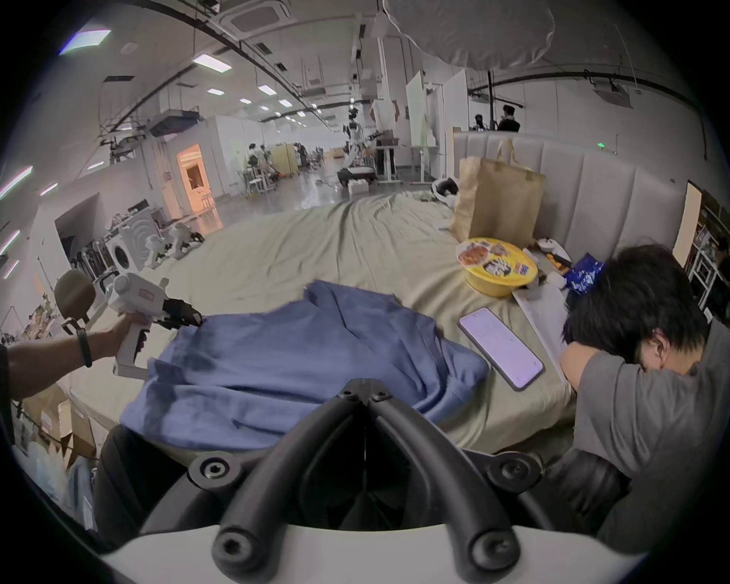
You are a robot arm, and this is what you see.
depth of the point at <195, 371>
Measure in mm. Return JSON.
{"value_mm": 300}
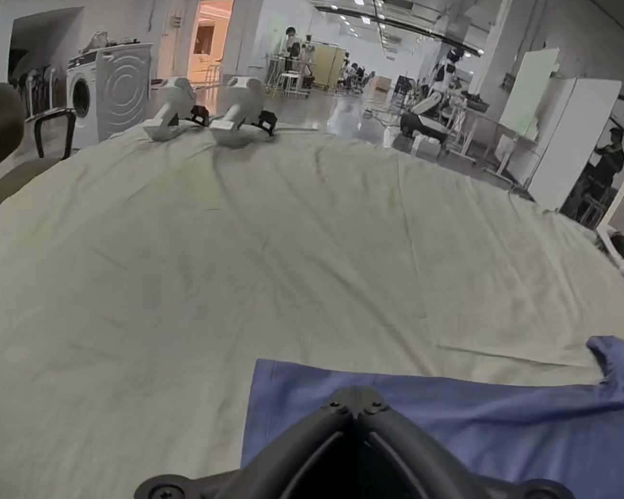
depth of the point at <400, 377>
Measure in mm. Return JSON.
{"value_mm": 204}
